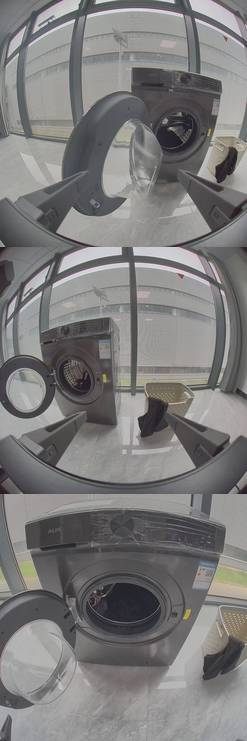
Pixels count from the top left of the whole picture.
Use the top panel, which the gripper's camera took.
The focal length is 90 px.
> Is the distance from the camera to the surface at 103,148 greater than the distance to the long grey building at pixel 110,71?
No
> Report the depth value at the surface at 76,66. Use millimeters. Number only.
991
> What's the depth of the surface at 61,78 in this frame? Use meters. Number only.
1.119
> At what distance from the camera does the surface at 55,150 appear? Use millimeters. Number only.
1169
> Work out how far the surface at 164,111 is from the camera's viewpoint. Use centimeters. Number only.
48.8
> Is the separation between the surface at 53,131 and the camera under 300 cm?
Yes
